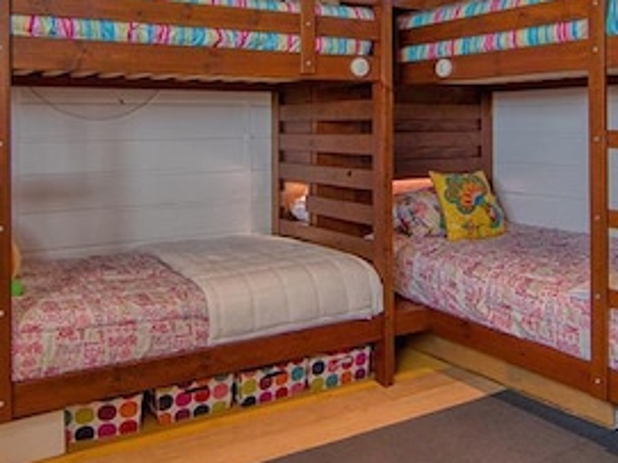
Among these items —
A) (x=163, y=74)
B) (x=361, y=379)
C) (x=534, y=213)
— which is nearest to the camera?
(x=163, y=74)

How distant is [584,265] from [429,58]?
3.77 ft

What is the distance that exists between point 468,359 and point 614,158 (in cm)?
124

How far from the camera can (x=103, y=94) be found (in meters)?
3.57

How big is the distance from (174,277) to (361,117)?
1102 millimetres

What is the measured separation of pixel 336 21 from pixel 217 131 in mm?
1143

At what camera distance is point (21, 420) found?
2.61 meters

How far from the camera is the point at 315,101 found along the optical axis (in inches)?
146

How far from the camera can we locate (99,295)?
278cm

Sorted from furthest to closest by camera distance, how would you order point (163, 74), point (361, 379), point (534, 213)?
1. point (534, 213)
2. point (361, 379)
3. point (163, 74)

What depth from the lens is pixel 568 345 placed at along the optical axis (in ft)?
9.00

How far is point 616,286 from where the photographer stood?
2.63 metres

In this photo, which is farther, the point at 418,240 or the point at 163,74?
the point at 418,240

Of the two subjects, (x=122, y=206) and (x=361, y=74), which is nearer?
(x=361, y=74)

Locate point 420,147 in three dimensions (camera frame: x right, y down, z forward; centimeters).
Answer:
(63, -49, 407)

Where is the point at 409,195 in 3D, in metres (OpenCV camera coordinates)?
(0.53, -0.21, 3.81)

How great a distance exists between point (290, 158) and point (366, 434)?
166 cm

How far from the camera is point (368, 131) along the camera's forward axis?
3462 millimetres

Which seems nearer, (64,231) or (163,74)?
(163,74)

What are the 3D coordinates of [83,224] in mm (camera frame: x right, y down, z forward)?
(-1107, -50, 3613)

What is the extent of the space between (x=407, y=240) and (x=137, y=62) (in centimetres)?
164

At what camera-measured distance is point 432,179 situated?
3844 millimetres

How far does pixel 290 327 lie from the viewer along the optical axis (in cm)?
301
